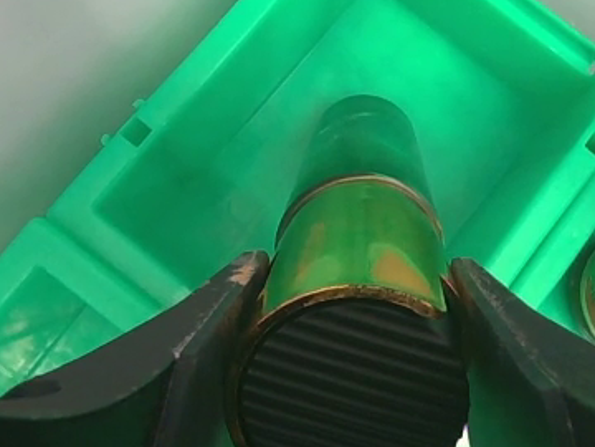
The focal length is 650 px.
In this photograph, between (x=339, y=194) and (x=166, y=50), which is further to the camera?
(x=166, y=50)

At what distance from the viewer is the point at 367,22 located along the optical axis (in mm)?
275

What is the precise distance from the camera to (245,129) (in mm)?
270

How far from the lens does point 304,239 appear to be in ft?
0.422

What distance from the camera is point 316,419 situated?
111 mm

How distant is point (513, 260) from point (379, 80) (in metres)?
0.113

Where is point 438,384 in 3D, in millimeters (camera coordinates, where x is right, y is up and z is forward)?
(24, -27, 108)

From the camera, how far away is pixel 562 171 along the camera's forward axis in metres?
0.194

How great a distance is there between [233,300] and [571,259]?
0.402 feet

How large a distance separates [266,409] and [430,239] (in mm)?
50

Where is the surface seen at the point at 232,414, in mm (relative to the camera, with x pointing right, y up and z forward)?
(-10, -31, 110)

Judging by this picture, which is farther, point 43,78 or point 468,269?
point 43,78

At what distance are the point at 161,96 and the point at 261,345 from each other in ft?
0.365

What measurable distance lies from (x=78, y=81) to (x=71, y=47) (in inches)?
0.68

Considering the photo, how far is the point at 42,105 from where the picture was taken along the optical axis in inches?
7.49

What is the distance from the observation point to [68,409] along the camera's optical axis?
67 millimetres

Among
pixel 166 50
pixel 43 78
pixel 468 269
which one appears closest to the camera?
pixel 468 269

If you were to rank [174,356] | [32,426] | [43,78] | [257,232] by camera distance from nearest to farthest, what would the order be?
[32,426] → [174,356] → [43,78] → [257,232]

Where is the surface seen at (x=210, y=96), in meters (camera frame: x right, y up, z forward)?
(-0.027, 0.040, 0.208)

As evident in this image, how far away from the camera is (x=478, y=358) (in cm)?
11.0

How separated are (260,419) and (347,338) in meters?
0.020

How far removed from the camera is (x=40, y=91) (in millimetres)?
185

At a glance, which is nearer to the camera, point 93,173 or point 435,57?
point 93,173
